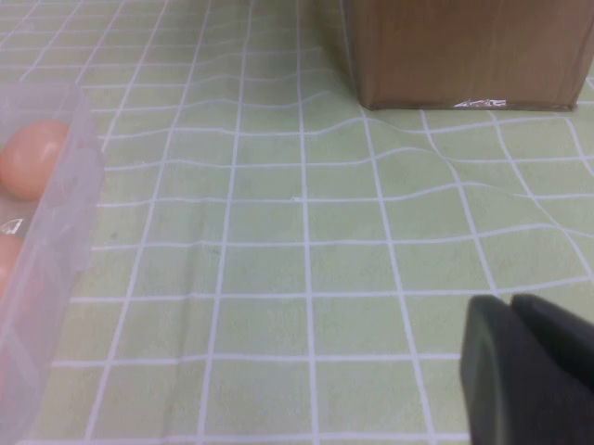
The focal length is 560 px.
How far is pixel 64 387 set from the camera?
0.843 feet

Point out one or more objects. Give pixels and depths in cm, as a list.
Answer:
- egg box (65, 185): 29.4 cm

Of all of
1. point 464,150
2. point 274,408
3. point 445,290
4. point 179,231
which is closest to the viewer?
point 274,408

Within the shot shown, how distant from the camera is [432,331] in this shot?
0.27 m

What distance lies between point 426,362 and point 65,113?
25.6 cm

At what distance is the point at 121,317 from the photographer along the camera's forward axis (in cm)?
28.7

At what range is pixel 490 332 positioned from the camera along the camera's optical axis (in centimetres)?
9.6

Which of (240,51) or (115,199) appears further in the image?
(240,51)

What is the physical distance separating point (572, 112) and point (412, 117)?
0.12 m

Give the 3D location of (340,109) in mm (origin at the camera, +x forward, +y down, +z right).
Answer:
(429, -91, 39)

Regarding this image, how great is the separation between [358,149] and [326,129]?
3.5 centimetres

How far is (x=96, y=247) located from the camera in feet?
1.08

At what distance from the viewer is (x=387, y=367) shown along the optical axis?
0.26 m

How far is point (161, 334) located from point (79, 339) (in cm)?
4.0

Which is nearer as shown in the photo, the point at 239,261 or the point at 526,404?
the point at 526,404

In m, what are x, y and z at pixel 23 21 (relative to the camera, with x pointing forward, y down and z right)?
(0.587, -0.216, -0.276)

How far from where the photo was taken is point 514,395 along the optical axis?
0.08 meters

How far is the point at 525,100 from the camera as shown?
1.356ft
